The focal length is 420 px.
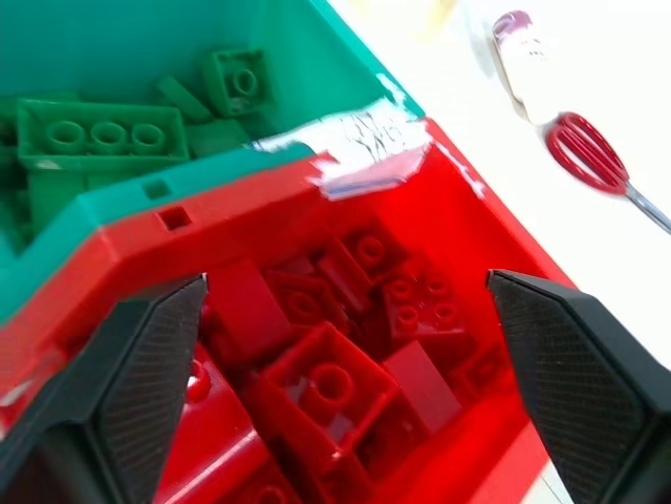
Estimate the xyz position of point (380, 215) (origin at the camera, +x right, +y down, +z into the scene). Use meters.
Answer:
(0.024, -0.017, 0.198)

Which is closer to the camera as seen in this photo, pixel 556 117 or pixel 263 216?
pixel 263 216

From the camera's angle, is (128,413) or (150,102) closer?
(128,413)

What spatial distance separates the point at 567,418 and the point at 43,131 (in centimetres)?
19.9

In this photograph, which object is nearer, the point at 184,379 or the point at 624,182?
the point at 184,379

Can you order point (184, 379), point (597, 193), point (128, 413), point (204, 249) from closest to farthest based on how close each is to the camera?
point (128, 413)
point (184, 379)
point (204, 249)
point (597, 193)

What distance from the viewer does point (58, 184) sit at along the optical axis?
0.16m

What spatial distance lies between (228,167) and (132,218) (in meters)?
0.03

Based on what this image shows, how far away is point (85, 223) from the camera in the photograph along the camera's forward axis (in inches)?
3.98

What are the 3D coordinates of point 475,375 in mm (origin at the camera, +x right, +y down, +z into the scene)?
(60, 52, 171)

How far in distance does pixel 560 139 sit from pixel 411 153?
285 millimetres

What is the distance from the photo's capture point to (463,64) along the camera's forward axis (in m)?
0.39

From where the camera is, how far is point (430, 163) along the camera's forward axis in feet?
0.59

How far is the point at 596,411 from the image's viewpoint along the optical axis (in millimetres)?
63

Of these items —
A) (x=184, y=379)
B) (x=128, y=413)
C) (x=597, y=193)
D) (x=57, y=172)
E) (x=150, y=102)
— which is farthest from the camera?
(x=597, y=193)

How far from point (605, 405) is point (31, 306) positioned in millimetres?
126

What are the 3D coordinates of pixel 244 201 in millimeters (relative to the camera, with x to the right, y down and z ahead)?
(-25, -15, 122)

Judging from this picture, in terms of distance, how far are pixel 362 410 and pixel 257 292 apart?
5.2 cm

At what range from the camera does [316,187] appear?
0.449ft

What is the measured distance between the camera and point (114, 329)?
0.07 metres

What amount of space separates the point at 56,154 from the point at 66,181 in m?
0.01

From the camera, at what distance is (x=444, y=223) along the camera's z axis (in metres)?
0.18

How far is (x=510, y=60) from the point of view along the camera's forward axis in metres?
0.39
